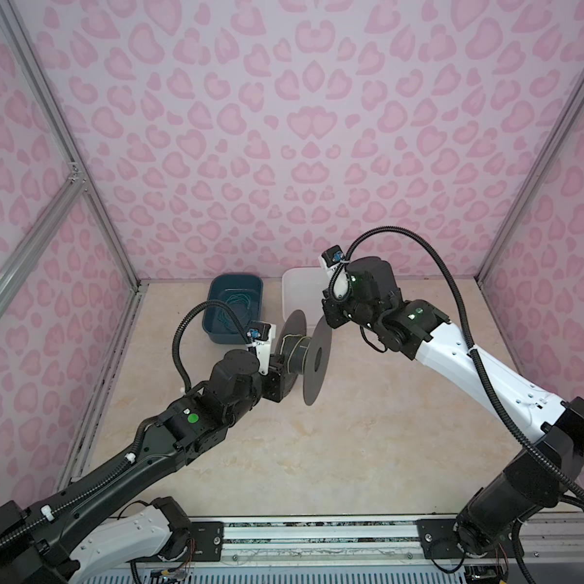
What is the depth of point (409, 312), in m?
0.551
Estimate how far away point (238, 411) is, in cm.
57.8
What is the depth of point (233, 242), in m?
1.154
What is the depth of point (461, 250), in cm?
118.0
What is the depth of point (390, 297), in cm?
57.3
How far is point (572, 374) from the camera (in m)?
0.900
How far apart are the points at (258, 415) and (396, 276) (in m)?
0.686
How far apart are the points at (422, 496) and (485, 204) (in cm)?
81.1
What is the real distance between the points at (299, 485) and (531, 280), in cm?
85.0
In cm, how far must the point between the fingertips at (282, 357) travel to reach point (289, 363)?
3.0
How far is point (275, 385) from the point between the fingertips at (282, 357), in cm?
10.7
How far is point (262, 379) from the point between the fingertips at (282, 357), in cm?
11.7
